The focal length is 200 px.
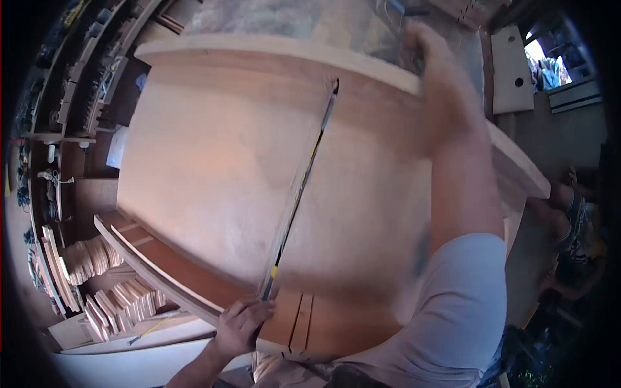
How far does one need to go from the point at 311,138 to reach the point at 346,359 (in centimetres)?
37.1

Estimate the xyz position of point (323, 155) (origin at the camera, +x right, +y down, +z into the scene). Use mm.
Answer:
(23, -65, 368)

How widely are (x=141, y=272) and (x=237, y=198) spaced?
0.307 m

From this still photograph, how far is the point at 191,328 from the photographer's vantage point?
1.273 m

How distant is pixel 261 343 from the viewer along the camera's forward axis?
0.223m

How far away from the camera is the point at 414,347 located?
11.0 cm

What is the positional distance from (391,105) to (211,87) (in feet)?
1.240

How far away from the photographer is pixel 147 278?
303mm

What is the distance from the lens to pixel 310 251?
38.4 cm

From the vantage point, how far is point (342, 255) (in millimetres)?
382

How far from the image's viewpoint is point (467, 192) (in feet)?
0.492

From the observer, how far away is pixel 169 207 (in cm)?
39.8

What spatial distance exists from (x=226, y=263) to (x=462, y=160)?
0.464 metres

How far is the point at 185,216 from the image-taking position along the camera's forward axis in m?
0.396

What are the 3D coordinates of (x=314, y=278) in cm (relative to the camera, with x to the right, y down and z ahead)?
(0.9, 18.2, 38.5)

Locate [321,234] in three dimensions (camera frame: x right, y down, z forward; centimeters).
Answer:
(2.1, 8.6, 38.3)

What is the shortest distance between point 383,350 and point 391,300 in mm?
266
